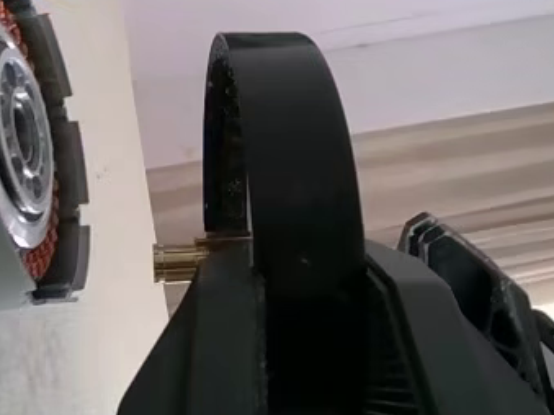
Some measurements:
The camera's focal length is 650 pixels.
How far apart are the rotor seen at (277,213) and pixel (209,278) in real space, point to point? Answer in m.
0.013

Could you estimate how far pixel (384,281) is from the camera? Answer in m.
0.080

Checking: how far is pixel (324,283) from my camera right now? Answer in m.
0.083

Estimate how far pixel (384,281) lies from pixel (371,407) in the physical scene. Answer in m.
0.015

